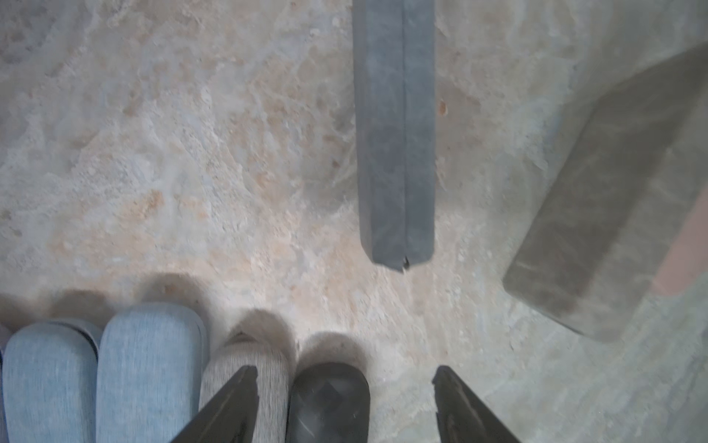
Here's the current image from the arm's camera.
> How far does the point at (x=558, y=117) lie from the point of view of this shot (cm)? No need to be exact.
19
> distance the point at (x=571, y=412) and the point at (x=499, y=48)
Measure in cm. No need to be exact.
29
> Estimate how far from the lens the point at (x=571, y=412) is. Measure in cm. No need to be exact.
22
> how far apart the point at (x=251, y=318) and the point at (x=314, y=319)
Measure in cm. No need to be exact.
5
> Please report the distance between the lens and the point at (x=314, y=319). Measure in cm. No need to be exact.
20
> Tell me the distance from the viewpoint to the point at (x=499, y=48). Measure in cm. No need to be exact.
18
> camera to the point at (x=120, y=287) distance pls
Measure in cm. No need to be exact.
19
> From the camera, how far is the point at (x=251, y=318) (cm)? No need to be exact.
20
